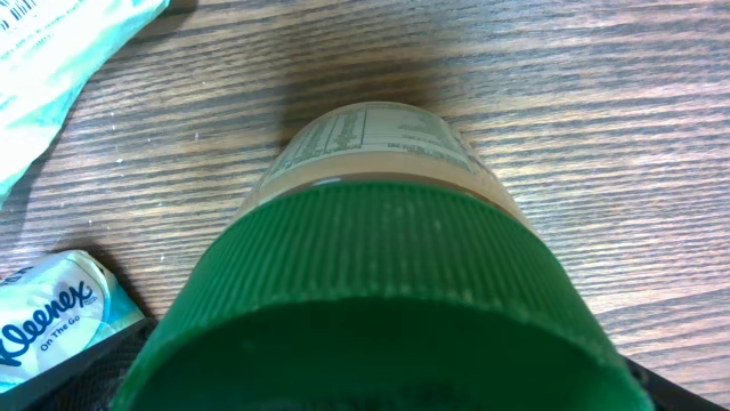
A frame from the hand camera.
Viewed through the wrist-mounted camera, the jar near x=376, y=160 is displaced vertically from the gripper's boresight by fifty-three millimetres up.
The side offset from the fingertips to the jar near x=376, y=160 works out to three millimetres right.
